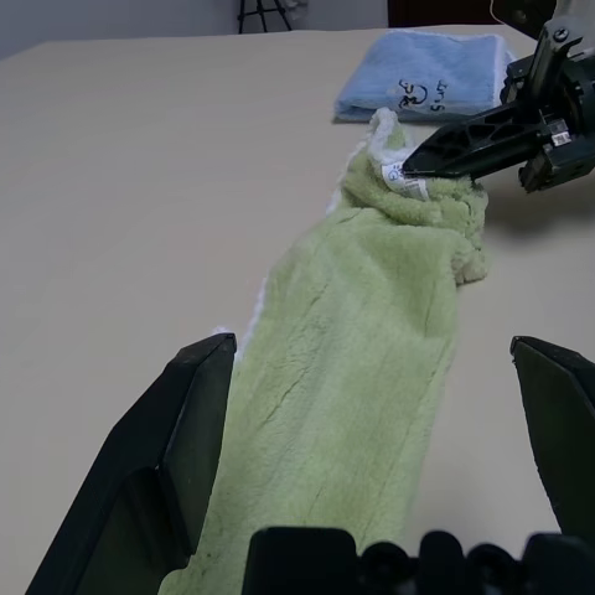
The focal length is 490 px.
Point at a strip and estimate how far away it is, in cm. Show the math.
Pixel: (350, 360)
Edge pixels: (243, 343), (436, 407)
Size in the image = sqrt((436 - 243)^2 + (407 - 343)^2) = 203 px
Physical size: about 10.9 cm
Depth = focal length * physical size / size in the image = 490 * 10.9 / 203 = 26.3 cm
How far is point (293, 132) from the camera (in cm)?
50.1
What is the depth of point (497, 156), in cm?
28.8
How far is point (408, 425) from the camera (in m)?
0.223
